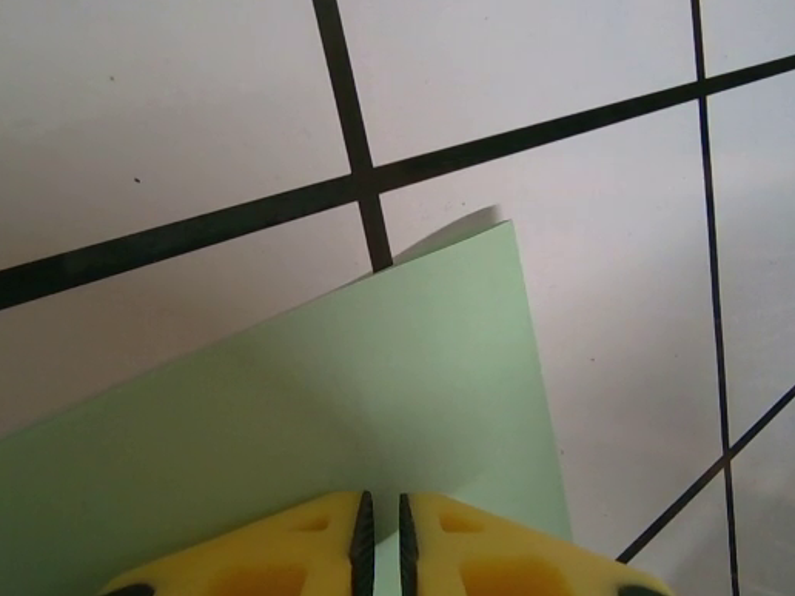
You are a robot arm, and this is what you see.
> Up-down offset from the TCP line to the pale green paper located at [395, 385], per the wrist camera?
1.7 cm up
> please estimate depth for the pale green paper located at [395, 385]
9.6 cm
